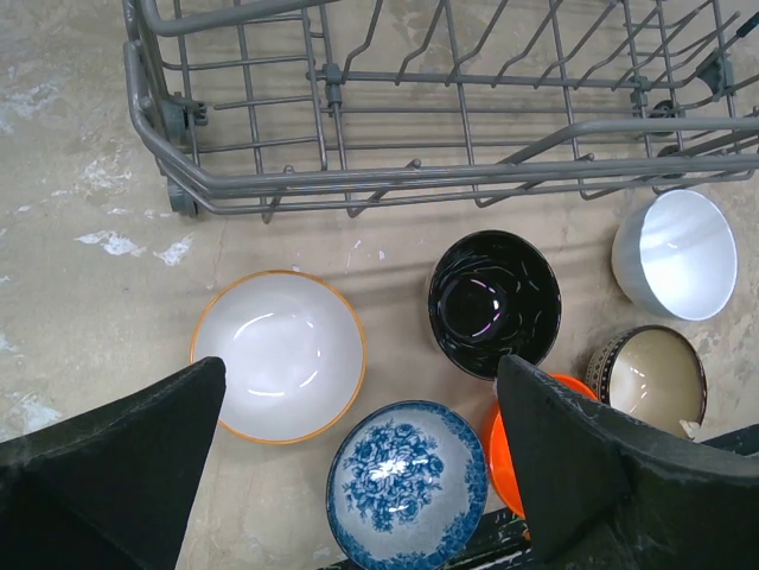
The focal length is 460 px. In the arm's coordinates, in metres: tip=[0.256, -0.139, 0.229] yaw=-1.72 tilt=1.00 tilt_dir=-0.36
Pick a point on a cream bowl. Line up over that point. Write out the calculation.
Cream bowl: pixel (279, 354)
Spot straight below the gripper: (285, 358)
Gap right in the picture ≈ -0.004 m
Gap up in the picture ≈ 0.002 m
Picture right, in the arm's axes = (cos(yaw), sin(yaw)) = (cos(-1.72), sin(-1.72)) = (-0.149, -0.989)
Picture up, in the arm's axes = (-sin(yaw), cos(yaw)) = (0.989, -0.149)
Move = gap right × picture right + gap up × picture up = -0.004 × (-0.149, -0.989) + 0.002 × (0.989, -0.149) = (0.003, 0.004) m
Goal = tip + move = (0.256, -0.139) + (0.003, 0.004) = (0.259, -0.135) m
Distance to move = √(0.003² + 0.004²) = 0.005 m
Lined up already (within 0.02 m)? 0.005 < 0.02, so yes
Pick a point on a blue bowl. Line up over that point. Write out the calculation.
Blue bowl: pixel (406, 481)
Spot straight below the gripper: (285, 358)
Gap right in the picture ≈ 0.096 m
Gap up in the picture ≈ -0.097 m
Picture right, in the arm's axes = (cos(yaw), sin(yaw)) = (cos(-1.72), sin(-1.72)) = (-0.149, -0.989)
Picture up, in the arm's axes = (-sin(yaw), cos(yaw)) = (0.989, -0.149)
Move = gap right × picture right + gap up × picture up = 0.096 × (-0.149, -0.989) + (-0.097) × (0.989, -0.149) = (-0.110, -0.080) m
Goal = tip + move = (0.256, -0.139) + (-0.110, -0.080) = (0.146, -0.219) m
Distance to move = √((-0.110)² + (-0.080)²) = 0.136 m
Lined up already (within 0.02 m)? 0.136 ≥ 0.02, so no
